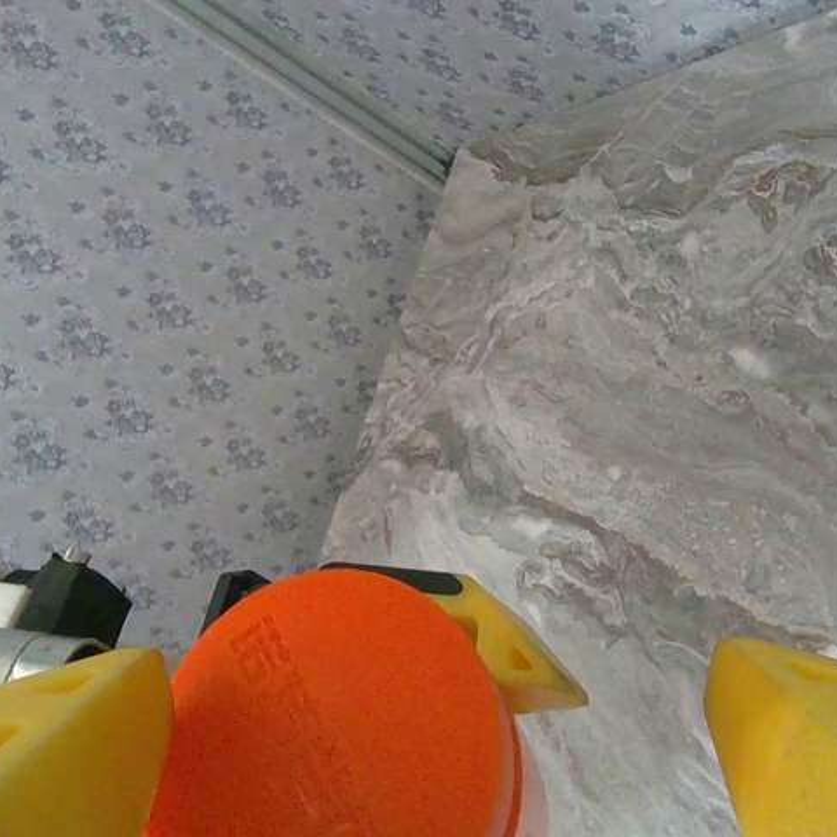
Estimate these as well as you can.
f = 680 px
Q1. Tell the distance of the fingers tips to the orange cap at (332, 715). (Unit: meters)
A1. 0.016

